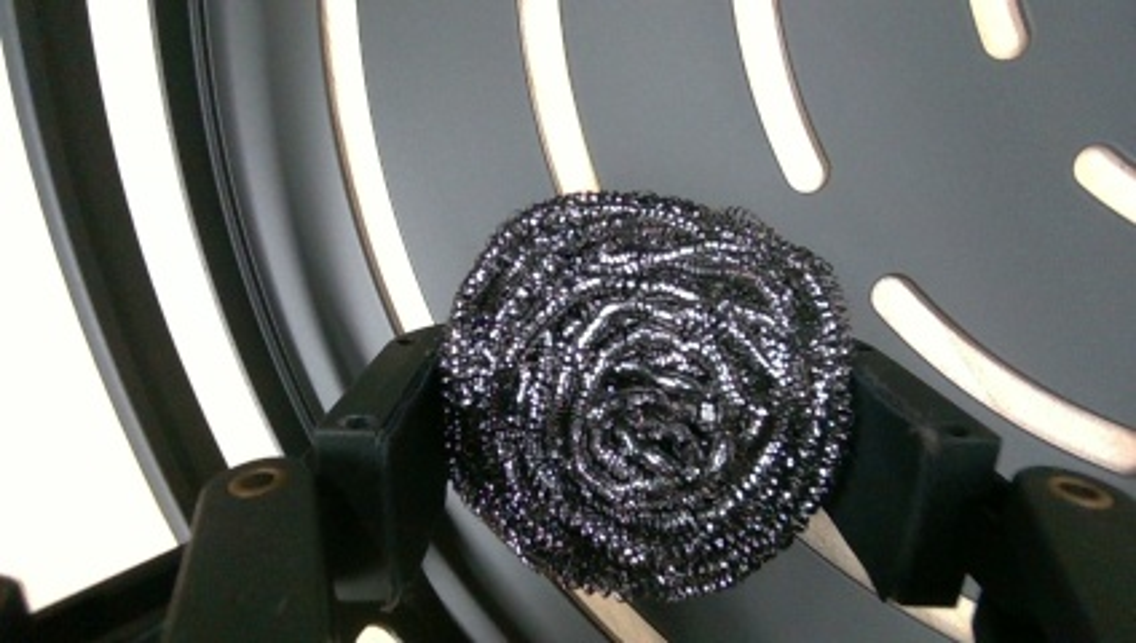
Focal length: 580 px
Question: Set the gripper width for the shiny coil: how wide is it?
Answer: 4.8 cm.

